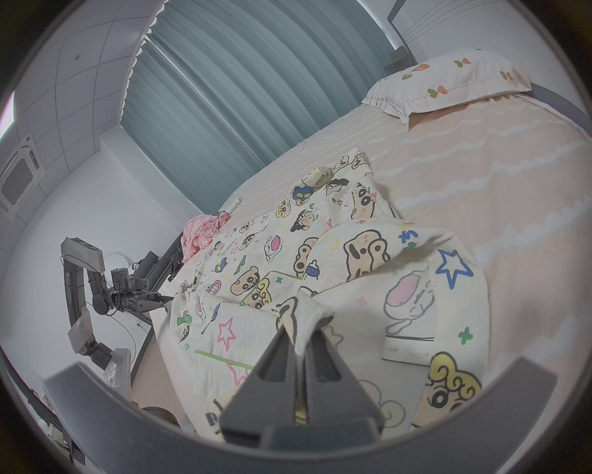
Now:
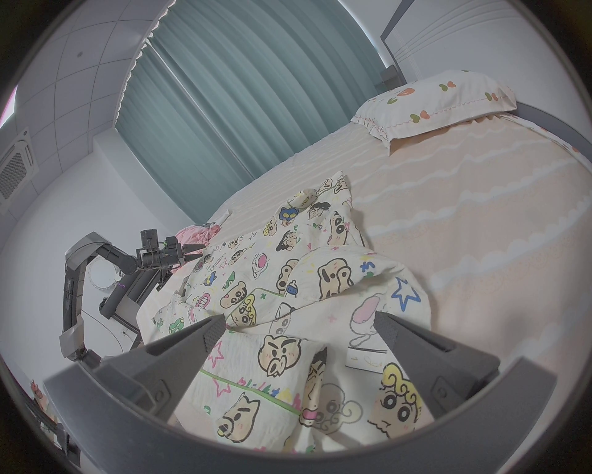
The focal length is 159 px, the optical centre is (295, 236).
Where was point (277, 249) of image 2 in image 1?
[292, 230]
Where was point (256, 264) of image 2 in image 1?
[269, 247]
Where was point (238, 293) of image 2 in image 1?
[250, 279]
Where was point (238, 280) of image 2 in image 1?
[250, 264]
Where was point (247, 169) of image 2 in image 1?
[256, 158]
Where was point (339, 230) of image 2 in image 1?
[364, 202]
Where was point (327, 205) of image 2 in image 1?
[346, 182]
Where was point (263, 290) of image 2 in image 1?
[278, 273]
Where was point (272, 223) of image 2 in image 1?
[285, 204]
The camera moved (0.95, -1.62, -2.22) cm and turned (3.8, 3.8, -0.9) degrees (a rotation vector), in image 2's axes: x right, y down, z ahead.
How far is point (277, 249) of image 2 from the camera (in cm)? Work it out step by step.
Match in image 1: (292, 230)
Lens distortion: small
With the camera's turn undone = (292, 230) rotated by (-3.8, -3.8, 0.9) degrees = (281, 240)
Shift in y = 240 − 249 = -9 px, too small to triangulate
Depth by eye ≈ 27.5 cm
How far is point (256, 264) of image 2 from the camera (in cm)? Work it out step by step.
Match in image 1: (269, 247)
Lens distortion: small
With the camera's turn undone = (269, 247) rotated by (-3.8, -3.8, 0.9) degrees = (258, 257)
Shift in y = 257 − 264 = -7 px, too small to triangulate
Depth by eye ≈ 28.3 cm
